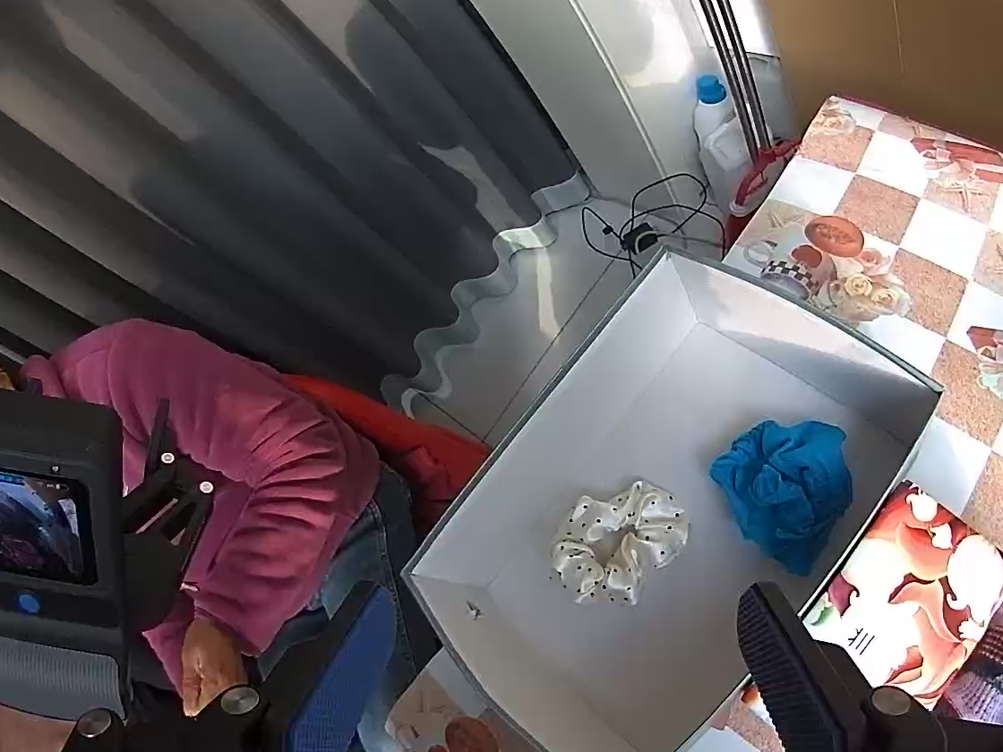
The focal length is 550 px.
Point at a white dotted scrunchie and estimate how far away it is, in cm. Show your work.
Location: (619, 540)
Opposite edges: (571, 594), (660, 488)
Apparent span = √((660 − 571)² + (594 − 488)²) = 138 px
Real span ≈ 9.4 cm
Depth = focal length × real span ÷ apparent span = 550 × 9.4 ÷ 138 = 37.5 cm
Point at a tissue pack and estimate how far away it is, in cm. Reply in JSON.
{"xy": [919, 610], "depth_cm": 23.5}
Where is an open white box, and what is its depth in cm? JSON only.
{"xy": [829, 359], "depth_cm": 31.9}
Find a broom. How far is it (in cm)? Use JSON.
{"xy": [713, 28], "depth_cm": 63.0}
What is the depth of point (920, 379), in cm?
24.8
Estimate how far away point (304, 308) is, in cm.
100.9
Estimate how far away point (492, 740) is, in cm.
37.1
